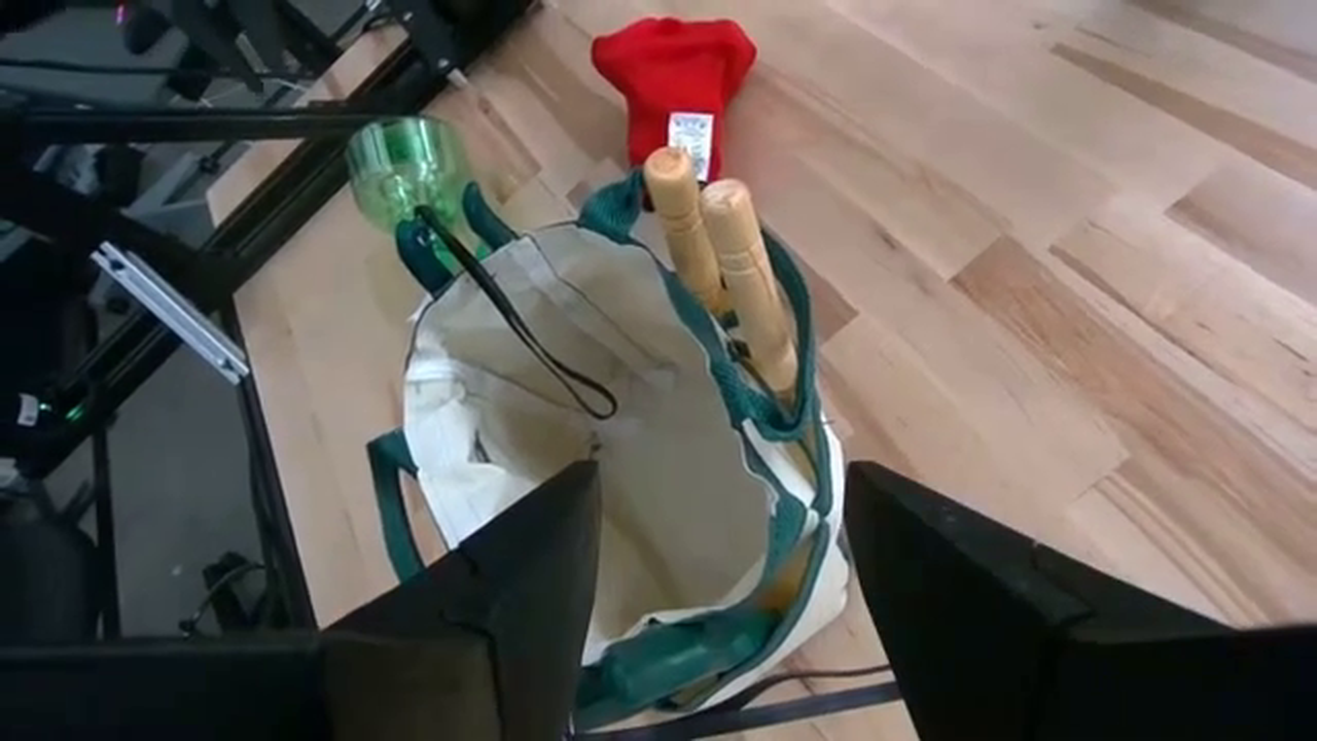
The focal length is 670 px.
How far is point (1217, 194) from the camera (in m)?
0.31
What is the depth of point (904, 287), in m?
0.36
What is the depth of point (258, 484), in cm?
53.8
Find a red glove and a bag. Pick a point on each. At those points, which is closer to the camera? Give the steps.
Red glove: at (673, 62), depth ≈ 41.8 cm
Bag: at (573, 363), depth ≈ 36.4 cm
Comparison: 36.4 < 41.8
Answer: bag
